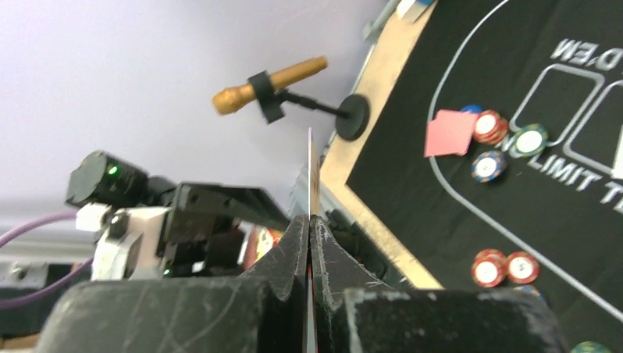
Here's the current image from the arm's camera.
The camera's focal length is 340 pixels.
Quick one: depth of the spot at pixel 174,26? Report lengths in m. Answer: 0.63 meters
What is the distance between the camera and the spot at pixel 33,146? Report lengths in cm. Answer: 64 centimeters
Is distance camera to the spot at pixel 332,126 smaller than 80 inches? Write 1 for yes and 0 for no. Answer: 1
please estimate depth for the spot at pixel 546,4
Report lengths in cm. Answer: 46 centimeters
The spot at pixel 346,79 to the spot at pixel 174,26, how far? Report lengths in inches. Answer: 16 inches
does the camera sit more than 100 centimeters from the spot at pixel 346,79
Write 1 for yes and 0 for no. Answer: 0
